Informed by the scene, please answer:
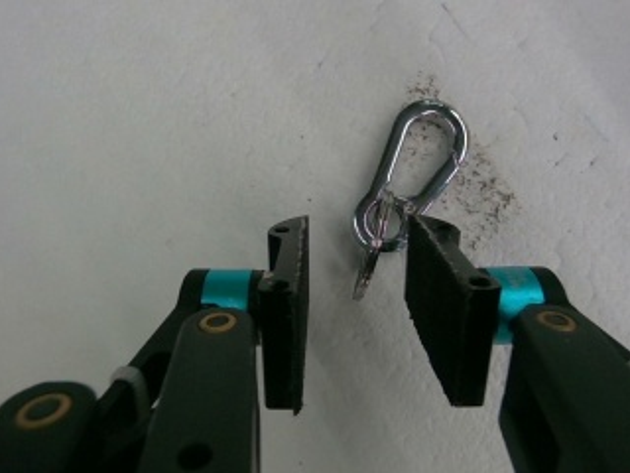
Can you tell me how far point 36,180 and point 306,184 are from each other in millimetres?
85

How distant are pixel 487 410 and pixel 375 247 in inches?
2.28

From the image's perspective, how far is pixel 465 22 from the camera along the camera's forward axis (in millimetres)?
133

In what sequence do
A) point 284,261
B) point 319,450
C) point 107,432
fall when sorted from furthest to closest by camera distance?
point 319,450 → point 284,261 → point 107,432

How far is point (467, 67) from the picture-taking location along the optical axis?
0.432 feet

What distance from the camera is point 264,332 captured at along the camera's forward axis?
2.91 inches

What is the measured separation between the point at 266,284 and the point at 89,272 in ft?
0.28

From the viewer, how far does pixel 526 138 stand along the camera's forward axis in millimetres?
130

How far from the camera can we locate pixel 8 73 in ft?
0.45

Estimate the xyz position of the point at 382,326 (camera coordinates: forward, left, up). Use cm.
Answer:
(12.7, -2.0, -2.7)

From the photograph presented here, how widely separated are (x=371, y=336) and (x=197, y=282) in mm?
63

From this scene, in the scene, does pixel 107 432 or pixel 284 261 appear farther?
pixel 284 261

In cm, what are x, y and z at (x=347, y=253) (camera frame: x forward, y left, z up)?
(12.9, -1.0, -0.5)

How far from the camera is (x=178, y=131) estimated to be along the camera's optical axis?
13.4 cm

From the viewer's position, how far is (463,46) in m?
0.13

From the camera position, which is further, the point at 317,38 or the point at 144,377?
the point at 317,38

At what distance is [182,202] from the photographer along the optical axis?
0.433ft

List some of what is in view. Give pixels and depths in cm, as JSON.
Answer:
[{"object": "carabiner", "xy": [416, 164], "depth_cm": 12.9}]
